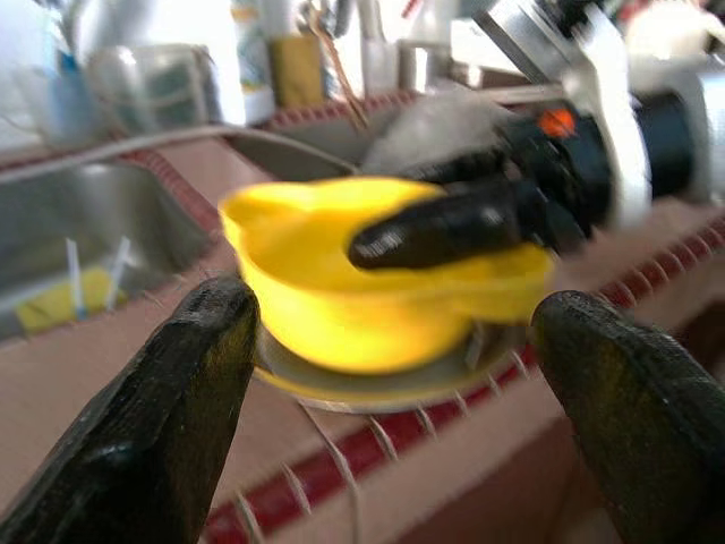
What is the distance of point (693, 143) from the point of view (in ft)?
0.58

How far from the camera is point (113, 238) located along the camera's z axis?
1.747ft

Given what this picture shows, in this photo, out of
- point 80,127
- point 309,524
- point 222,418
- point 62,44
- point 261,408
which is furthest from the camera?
point 80,127

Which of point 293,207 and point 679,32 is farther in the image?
point 679,32

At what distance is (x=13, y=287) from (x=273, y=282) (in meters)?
0.49

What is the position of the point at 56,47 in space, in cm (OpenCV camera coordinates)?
(-31.4, -22.3, 46.2)

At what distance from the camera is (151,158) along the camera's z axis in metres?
0.49

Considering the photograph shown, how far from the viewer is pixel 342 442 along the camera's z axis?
181 mm

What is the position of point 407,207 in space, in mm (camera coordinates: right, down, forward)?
(17, -25, 189)

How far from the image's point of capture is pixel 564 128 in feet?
0.59

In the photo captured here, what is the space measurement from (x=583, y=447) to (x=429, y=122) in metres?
0.62

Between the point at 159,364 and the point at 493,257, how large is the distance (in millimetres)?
151

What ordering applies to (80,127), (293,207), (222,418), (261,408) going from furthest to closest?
(80,127)
(293,207)
(261,408)
(222,418)

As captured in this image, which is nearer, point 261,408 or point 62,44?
point 261,408

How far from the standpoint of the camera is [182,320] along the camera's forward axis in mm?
77

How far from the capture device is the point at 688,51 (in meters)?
0.53

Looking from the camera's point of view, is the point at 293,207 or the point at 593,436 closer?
the point at 593,436

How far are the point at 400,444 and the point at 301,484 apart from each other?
43 millimetres

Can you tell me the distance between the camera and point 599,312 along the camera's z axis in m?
0.09

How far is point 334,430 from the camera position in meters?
0.18

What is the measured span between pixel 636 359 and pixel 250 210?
0.19 m

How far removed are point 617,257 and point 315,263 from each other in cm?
20.3

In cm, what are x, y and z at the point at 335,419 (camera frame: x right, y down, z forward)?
(-1.2, 6.3, 18.9)
